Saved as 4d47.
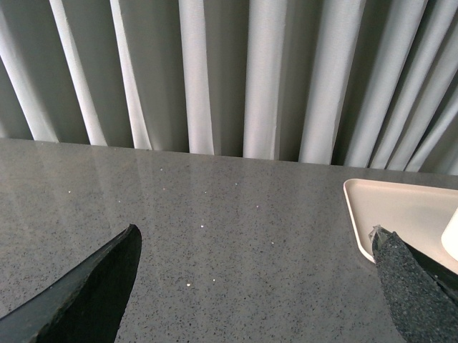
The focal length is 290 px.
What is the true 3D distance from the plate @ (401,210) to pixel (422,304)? I get 50.6 cm.
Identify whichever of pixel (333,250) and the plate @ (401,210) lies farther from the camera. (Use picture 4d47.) My answer is the plate @ (401,210).
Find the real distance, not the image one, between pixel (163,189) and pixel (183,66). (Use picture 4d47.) I get 24.8 cm.
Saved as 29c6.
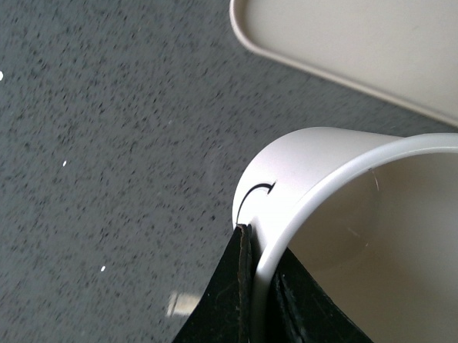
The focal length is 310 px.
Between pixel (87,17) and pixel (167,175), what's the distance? 13.2 cm or so.
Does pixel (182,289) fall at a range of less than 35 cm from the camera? yes
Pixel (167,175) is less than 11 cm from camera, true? no
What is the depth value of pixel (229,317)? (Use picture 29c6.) It's about 6.2 cm away.
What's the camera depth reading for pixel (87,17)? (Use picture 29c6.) Looks like 22.4 cm.
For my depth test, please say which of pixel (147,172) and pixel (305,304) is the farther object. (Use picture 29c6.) I think pixel (147,172).
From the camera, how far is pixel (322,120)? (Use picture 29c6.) The camera is 24.8 cm from pixel (322,120).
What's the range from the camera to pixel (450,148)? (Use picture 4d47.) Estimated at 62.3 cm.
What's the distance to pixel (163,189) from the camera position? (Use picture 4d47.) About 56.0 cm.
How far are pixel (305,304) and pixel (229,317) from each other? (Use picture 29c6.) It's about 1.7 cm.
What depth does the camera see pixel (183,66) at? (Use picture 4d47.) Approximately 57.0 cm.
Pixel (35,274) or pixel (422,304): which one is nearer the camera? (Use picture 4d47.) Pixel (422,304) is closest.
